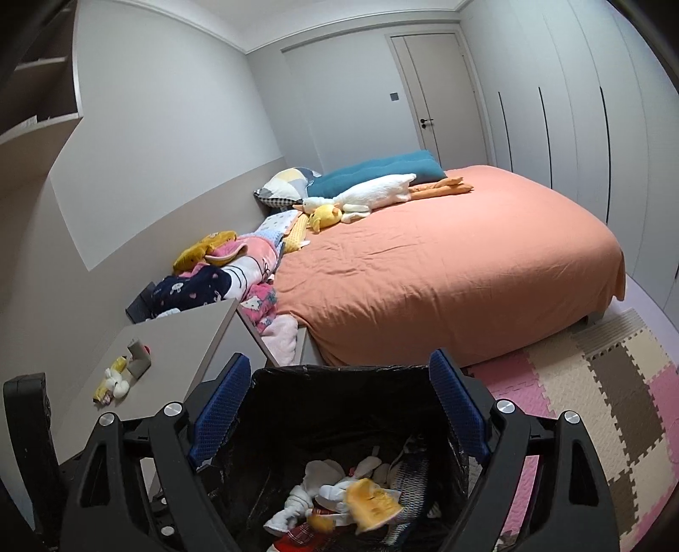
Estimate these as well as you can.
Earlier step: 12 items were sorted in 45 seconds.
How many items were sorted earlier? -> 12 items
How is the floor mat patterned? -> Interlocking pink, cream and brown squares
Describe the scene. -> A bedroom holds a large bed with an orange-pink cover, with plush toys and a long teal pillow on top and clothes piled along one side. Pale wardrobes line the right wall, and a foam mat covers part of the floor. In front, two gripper fingers with blue pads are over a container lined with black plastic, which has socks and other small items inside.
More than 200 mm between the camera and the surface at x=153, y=359? Return a boolean. -> True
Need depth of the black bag at x=297, y=382 from the camera. (in millimetres) Number only. -> 394
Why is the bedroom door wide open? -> It isn't; the door is closed.
Estimate the extra distance from the camera to the surface at x=379, y=119 compared with the point at x=371, y=501. (in millimetres) Number only. -> 2161
